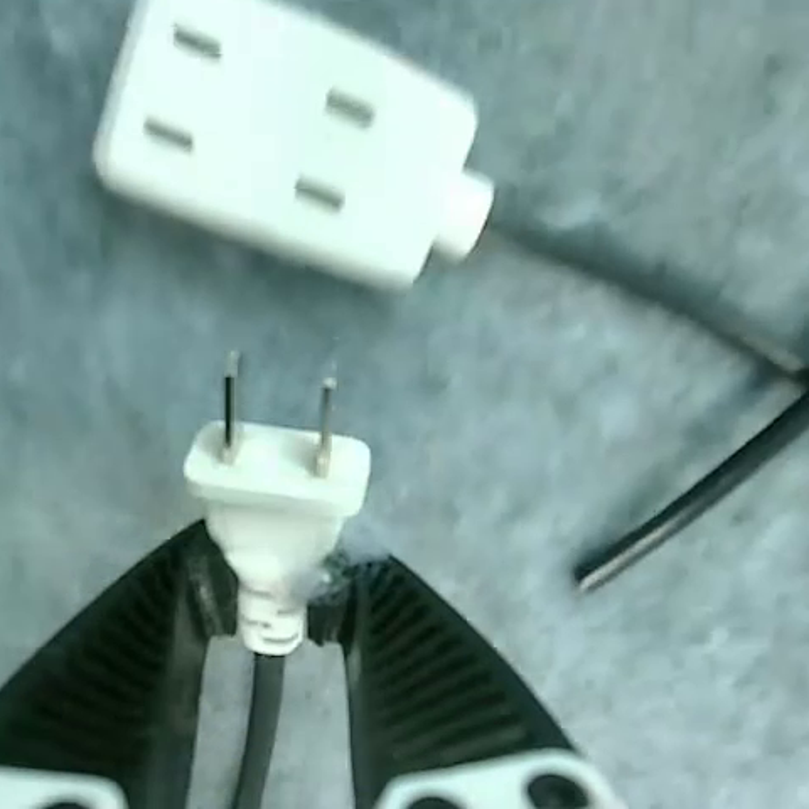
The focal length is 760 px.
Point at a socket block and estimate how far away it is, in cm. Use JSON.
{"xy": [290, 142], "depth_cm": 10.4}
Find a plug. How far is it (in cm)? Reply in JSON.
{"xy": [275, 481], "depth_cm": 9.7}
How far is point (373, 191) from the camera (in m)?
0.106
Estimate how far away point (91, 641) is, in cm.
9.4
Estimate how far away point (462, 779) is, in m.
0.076
